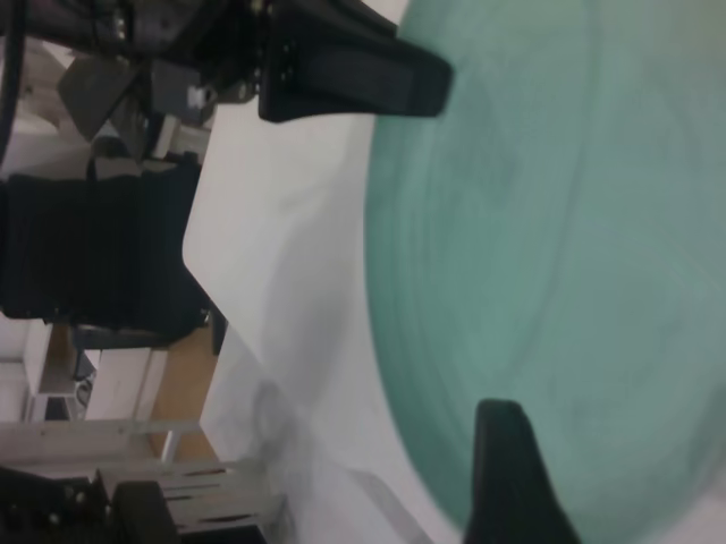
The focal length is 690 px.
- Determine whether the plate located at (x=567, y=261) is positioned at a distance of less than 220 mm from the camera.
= no
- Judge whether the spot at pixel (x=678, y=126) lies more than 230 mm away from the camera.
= yes
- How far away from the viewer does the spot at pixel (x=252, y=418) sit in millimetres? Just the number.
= 1370
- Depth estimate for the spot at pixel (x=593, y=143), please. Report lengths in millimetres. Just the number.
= 334
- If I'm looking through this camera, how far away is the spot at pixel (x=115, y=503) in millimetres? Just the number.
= 501
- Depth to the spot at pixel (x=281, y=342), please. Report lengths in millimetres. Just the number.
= 584
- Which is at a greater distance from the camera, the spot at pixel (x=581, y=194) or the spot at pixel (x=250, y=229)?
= spot at pixel (x=250, y=229)
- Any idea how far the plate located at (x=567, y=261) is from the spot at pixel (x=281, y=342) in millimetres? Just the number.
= 303
